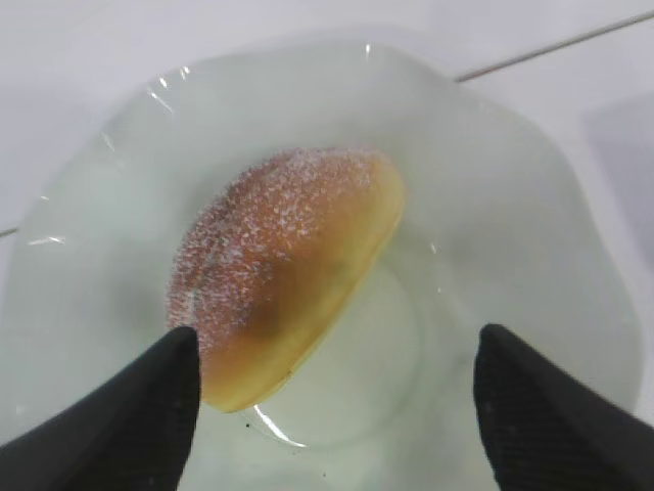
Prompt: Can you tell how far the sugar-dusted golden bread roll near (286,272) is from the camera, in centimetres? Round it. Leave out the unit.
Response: 16

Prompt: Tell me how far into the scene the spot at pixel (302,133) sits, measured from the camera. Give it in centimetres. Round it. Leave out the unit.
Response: 20

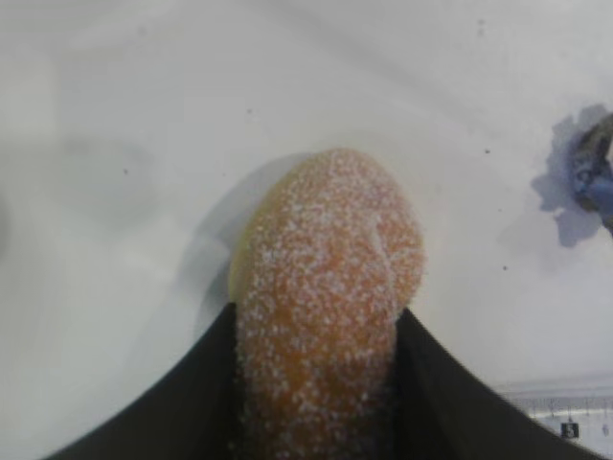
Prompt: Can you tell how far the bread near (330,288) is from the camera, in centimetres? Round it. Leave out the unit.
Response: 10

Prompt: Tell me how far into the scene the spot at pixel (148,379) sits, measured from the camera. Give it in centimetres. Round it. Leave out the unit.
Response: 16

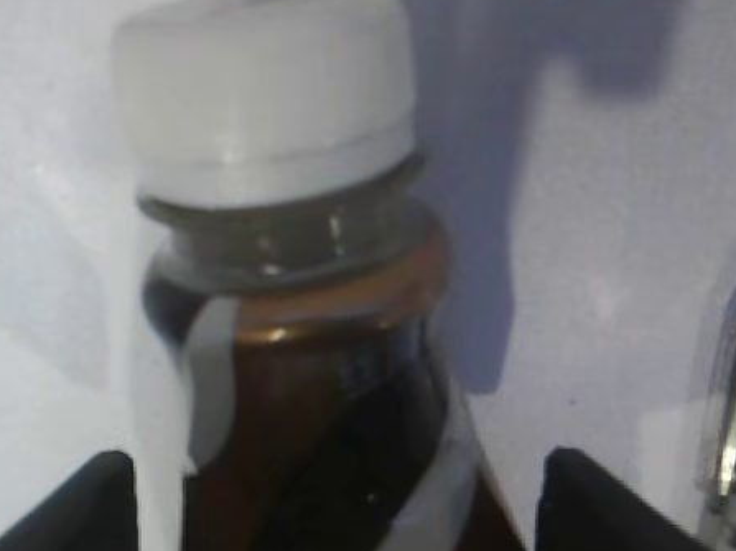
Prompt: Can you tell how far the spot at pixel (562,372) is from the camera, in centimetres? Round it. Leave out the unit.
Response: 14

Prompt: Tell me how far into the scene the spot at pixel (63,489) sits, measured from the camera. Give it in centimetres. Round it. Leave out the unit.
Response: 10

